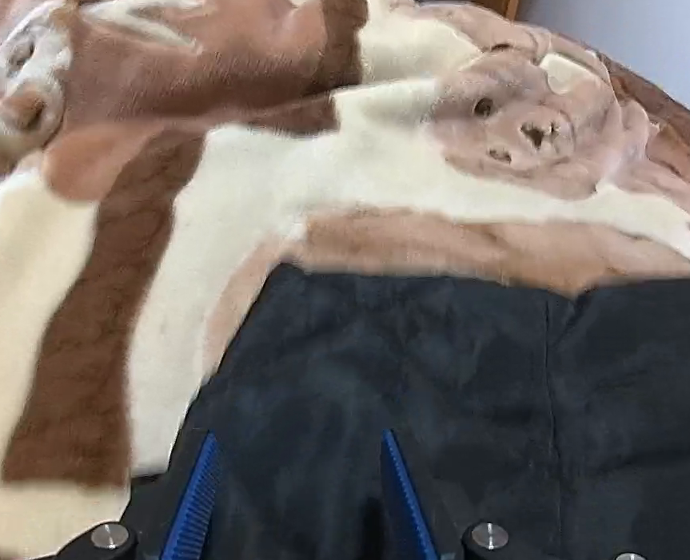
In this photo, of point (271, 168) and point (564, 120), the one closer to the camera is point (271, 168).
Measured from the camera, point (170, 241) is 32 cm away.
Taking point (113, 477) as the reference, point (218, 25) is farther away by 26 cm.
